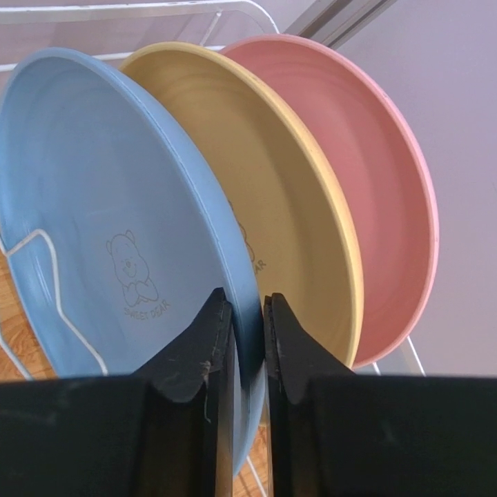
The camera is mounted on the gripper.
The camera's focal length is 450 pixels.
Input: How big is the sideways gap from the hand to the blue plate at pixel [106, 181], and which way?
[A] right by 55 millimetres
[B] left by 55 millimetres
Output: [B] left by 55 millimetres
Input: Please say if the pink plate at pixel [352, 116] is on the left or right of the tool.
[A] left
[B] right
Output: [B] right
Input: I need the approach-axis distance from the fingertips to the blue plate at pixel [106, 181].
[A] 70 millimetres
[B] 47 millimetres
Output: [B] 47 millimetres
Input: Along the line the hand is pointing, how far ahead of the fingertips does the pink plate at pixel [352, 116] lie?
[A] 96 millimetres
[B] 56 millimetres
Output: [A] 96 millimetres
